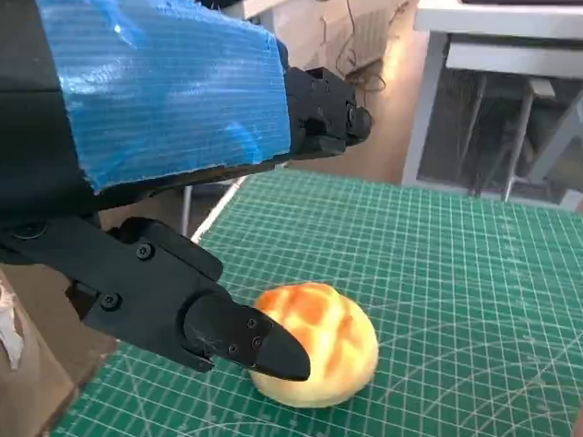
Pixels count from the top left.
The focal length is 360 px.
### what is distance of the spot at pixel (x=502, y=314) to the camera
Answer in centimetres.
25.1 cm

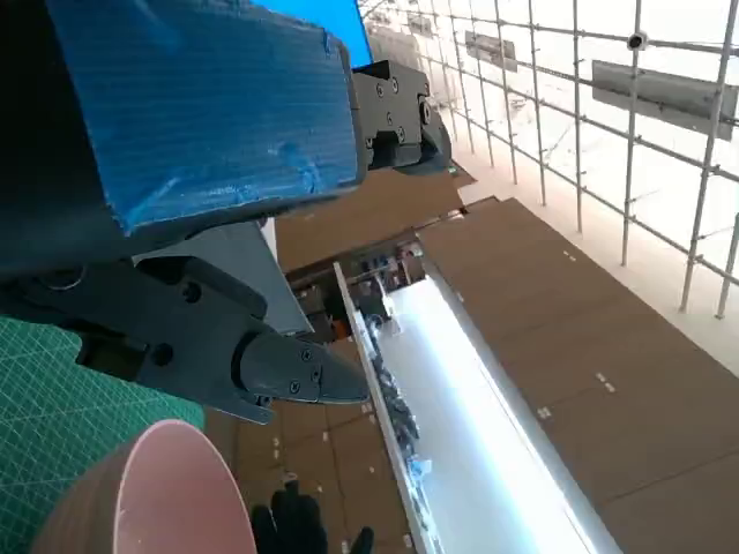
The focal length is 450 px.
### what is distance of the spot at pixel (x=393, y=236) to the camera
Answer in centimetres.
364.6 cm

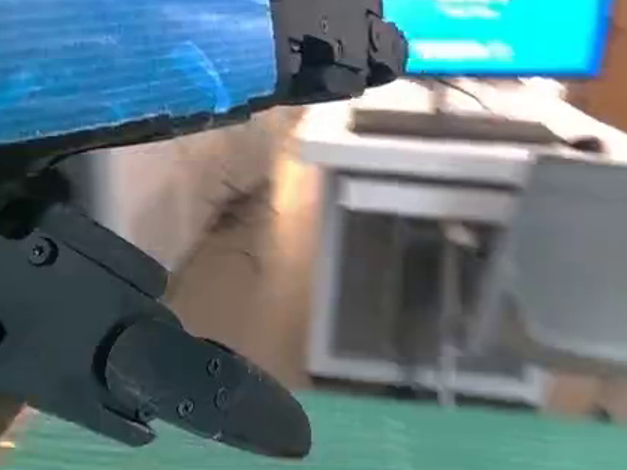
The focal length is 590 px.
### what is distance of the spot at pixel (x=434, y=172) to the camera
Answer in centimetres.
114.6 cm

